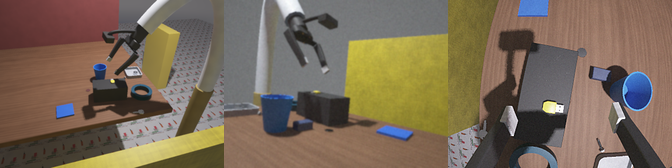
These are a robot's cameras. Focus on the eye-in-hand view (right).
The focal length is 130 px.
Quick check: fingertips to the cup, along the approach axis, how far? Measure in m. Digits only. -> 0.130
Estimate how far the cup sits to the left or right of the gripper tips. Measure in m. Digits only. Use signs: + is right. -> 0.164
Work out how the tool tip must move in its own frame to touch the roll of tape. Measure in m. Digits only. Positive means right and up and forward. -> -0.061, -0.157, 0.038
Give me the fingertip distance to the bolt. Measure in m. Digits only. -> 0.214
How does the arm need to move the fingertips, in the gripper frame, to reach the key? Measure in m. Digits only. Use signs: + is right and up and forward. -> -0.184, -0.144, 0.060
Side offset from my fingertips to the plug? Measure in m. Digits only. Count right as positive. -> -0.015
